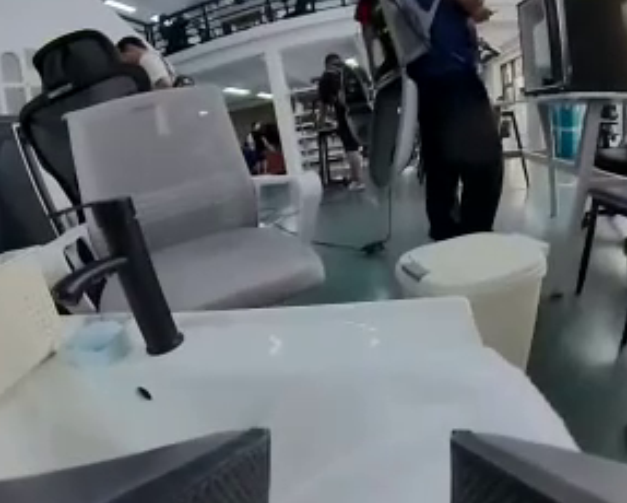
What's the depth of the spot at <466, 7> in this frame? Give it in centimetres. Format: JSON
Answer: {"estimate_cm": 100.1}
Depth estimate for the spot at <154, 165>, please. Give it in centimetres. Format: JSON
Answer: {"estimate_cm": 90.5}
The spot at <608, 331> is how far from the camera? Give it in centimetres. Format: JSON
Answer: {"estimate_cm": 83.9}
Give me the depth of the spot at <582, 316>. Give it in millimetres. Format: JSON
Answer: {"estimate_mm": 953}
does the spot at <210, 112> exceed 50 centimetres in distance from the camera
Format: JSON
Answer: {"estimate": true}
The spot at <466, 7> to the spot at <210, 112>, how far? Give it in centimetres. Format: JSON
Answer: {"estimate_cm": 100.2}
